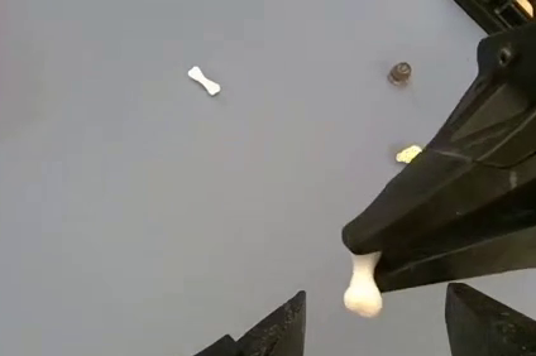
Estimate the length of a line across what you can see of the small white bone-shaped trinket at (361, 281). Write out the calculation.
Physical size ≈ 1.5 cm
Endpoints: (360, 255), (363, 315)
Size in pixels = √((363 - 360)² + (315 - 255)²) = 60 px
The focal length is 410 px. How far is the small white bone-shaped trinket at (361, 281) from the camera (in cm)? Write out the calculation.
Depth = focal length × physical size / size in pixels = 410 × 1.5 / 60 = 10.2 cm
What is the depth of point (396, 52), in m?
0.407
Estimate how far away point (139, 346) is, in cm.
22.6
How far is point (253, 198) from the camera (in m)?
0.287
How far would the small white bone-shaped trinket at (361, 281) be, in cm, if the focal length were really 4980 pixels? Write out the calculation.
Depth = focal length × physical size / size in pixels = 4980 × 1.5 / 60 = 124.5 cm
